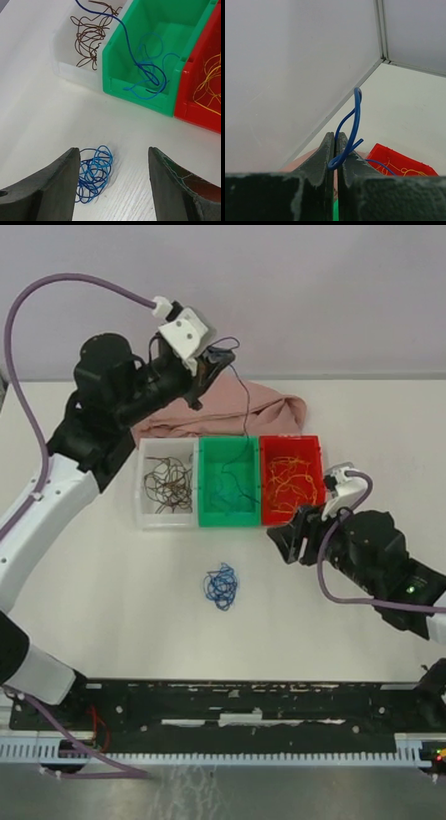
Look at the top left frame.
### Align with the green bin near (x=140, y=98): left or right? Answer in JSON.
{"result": "right"}

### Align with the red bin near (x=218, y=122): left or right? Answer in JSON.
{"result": "right"}

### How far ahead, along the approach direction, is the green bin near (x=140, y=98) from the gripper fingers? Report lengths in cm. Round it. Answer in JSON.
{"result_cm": 15}

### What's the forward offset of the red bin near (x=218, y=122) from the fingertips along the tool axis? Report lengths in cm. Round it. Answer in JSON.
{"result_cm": 9}

